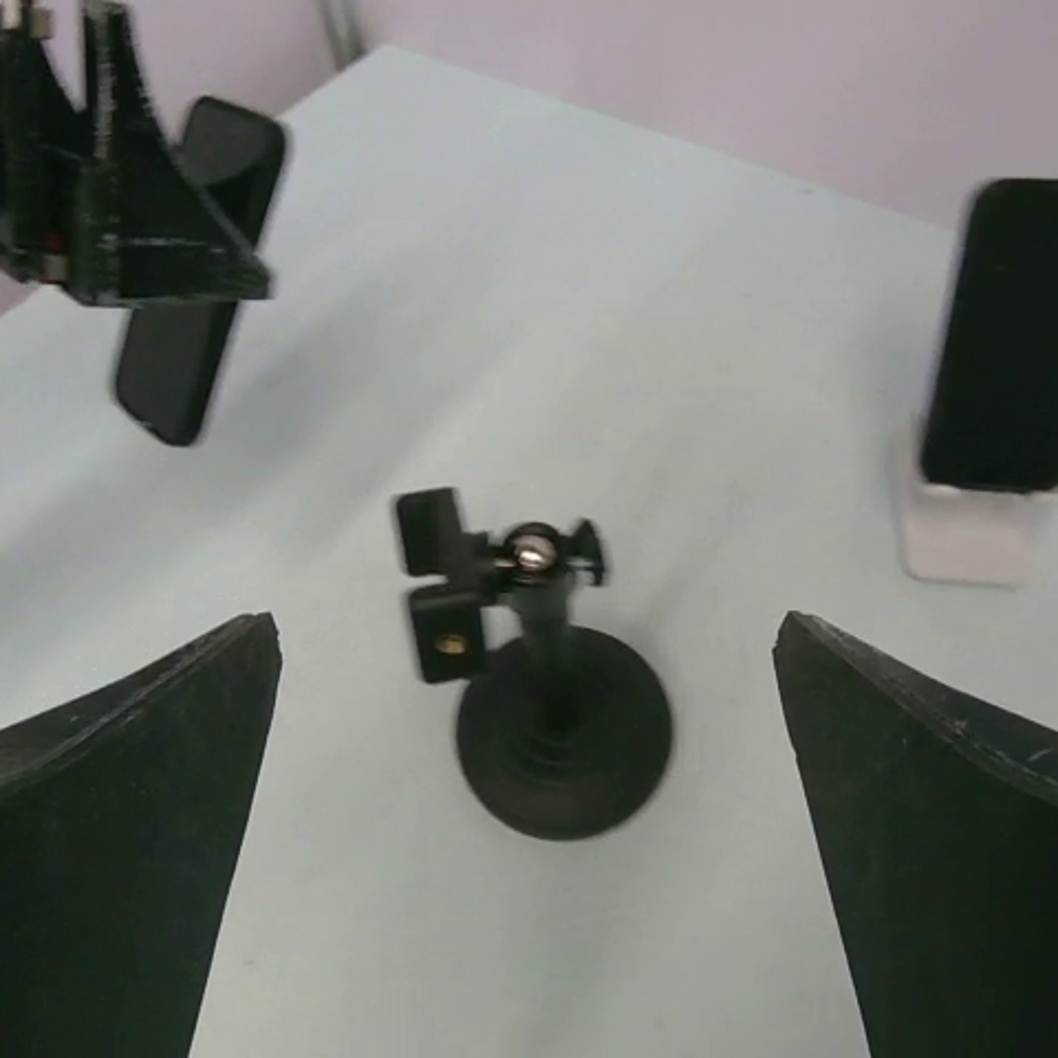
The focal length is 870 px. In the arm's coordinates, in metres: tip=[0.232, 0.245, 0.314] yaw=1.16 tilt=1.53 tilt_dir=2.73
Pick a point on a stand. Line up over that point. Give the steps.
Stand: pixel (563, 737)
Spot straight below the gripper: (601, 963)
Gap right in the image ≈ -0.013 m
Gap up in the image ≈ 0.099 m
Image right, in the arm's axes = (cos(yaw), sin(yaw)) = (cos(1.16), sin(1.16)) = (0.399, 0.917)
Image up, in the arm's axes = (-sin(yaw), cos(yaw)) = (-0.917, 0.399)
Move = gap right × image right + gap up × image up = -0.013 × (0.399, 0.917) + 0.099 × (-0.917, 0.399) = (-0.096, 0.028) m
Target = tip + move = (0.232, 0.245) + (-0.096, 0.028) = (0.136, 0.273) m
Length of the move = √((-0.096)² + 0.028²) = 0.100 m
Lined up before the move (within 0.02 m)? 0.100 ≥ 0.02, so no
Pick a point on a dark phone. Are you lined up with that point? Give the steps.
Dark phone: pixel (1048, 243)
Spot straight below the gripper: (601, 963)
Gap right in the image ≈ 0.226 m
Gap up in the image ≈ 0.264 m
Image right, in the arm's axes = (cos(yaw), sin(yaw)) = (cos(1.16), sin(1.16)) = (0.399, 0.917)
Image up, in the arm's axes = (-sin(yaw), cos(yaw)) = (-0.917, 0.399)
Move = gap right × image right + gap up × image up = 0.226 × (0.399, 0.917) + 0.264 × (-0.917, 0.399) = (-0.152, 0.313) m
Target = tip + move = (0.232, 0.245) + (-0.152, 0.313) = (0.080, 0.558) m
Length of the move = √((-0.152)² + 0.313²) = 0.348 m
Lined up (within 0.02 m)? 0.348 ≥ 0.02, so no
